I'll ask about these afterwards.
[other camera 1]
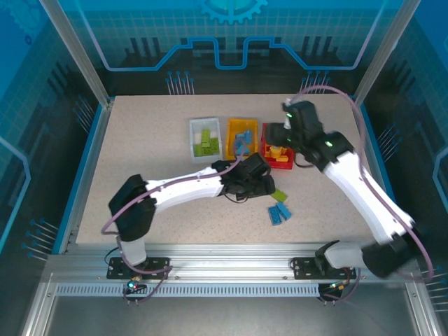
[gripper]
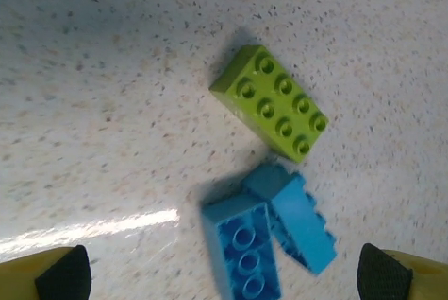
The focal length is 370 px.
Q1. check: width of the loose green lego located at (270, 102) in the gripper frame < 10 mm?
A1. Nope

